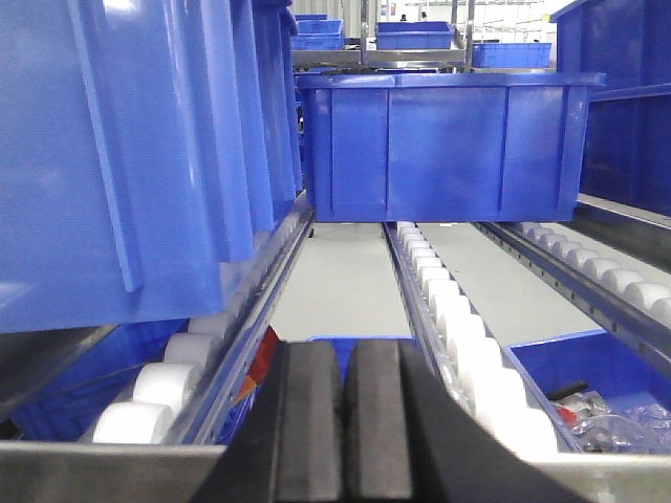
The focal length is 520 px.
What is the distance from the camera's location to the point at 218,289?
0.24m

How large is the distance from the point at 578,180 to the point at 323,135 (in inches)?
12.01

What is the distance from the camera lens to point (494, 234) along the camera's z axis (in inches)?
26.98

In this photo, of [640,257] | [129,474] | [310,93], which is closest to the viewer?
[129,474]

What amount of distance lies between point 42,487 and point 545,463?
0.19m

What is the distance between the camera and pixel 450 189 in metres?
0.62

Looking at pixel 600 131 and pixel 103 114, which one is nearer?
pixel 103 114

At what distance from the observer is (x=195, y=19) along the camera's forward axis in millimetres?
222

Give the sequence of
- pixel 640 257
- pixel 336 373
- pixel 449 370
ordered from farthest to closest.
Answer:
pixel 640 257 → pixel 449 370 → pixel 336 373

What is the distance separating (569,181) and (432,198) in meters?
0.16

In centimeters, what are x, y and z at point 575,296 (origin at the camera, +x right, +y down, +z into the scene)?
(22.8, 5.9, 48.9)

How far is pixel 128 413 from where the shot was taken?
0.23 m

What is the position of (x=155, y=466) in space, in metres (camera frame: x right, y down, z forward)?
(-0.066, 0.087, 0.195)

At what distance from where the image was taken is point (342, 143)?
0.61 metres

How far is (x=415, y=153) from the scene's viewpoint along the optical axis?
0.61 meters

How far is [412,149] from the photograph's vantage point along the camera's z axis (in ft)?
1.99

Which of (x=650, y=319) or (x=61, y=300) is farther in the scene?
(x=650, y=319)

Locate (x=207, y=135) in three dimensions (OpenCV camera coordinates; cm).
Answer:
(-5.7, -4.5, 23.5)

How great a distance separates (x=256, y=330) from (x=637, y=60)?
627 mm

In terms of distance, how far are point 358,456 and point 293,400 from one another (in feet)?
0.06

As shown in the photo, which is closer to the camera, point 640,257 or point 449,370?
point 449,370

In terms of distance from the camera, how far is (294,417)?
0.274 feet

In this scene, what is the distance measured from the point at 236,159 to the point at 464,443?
0.22 m
